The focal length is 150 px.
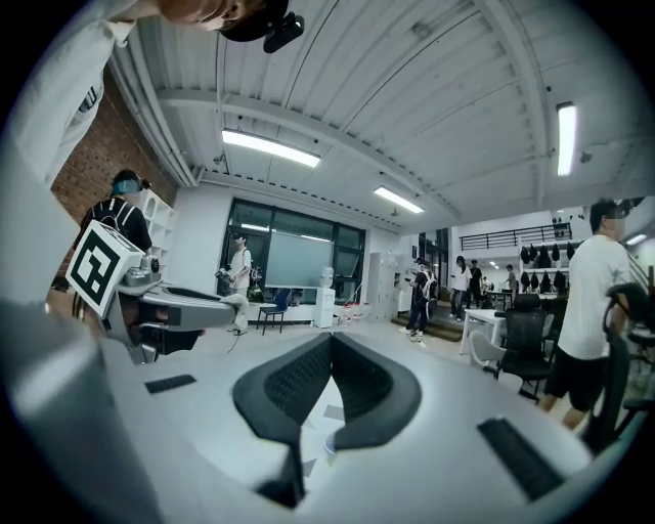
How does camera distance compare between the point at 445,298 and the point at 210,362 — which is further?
the point at 445,298

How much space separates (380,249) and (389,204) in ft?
4.716

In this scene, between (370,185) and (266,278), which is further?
(266,278)

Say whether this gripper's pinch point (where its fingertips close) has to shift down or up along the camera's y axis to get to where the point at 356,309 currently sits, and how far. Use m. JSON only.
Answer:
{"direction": "down", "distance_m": 1.183}

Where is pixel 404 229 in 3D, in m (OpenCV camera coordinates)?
(2.250, -0.917, 4.583)

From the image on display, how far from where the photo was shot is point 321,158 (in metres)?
2.105

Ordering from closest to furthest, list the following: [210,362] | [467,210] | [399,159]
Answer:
1. [210,362]
2. [399,159]
3. [467,210]

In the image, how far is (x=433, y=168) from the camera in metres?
1.918

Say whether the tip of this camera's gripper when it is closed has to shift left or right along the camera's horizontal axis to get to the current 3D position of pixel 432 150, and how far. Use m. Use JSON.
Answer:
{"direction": "right", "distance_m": 1.320}

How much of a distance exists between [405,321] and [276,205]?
4241 mm

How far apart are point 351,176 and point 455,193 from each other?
6.745 ft

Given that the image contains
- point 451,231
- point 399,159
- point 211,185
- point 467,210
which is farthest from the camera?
point 451,231

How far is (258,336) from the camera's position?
2242mm

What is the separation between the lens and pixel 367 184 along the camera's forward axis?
2.701 m

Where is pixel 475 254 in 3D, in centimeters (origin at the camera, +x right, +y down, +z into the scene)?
(509.4, -15.9, 439.1)

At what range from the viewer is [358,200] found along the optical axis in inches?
132.49

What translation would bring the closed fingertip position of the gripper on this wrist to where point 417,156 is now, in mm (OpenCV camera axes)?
(1173, -1490, 1662)

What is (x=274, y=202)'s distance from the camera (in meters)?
3.199

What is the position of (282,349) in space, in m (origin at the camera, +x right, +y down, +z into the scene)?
(-0.734, 1.318, 1.991)

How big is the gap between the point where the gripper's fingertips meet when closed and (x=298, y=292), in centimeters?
368.9

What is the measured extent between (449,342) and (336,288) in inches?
117.46

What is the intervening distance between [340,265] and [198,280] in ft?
10.937

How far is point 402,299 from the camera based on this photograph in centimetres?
412.6

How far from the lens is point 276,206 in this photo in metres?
3.366

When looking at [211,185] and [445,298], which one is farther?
[445,298]

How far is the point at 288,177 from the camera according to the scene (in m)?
2.689

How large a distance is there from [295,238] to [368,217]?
2.071m
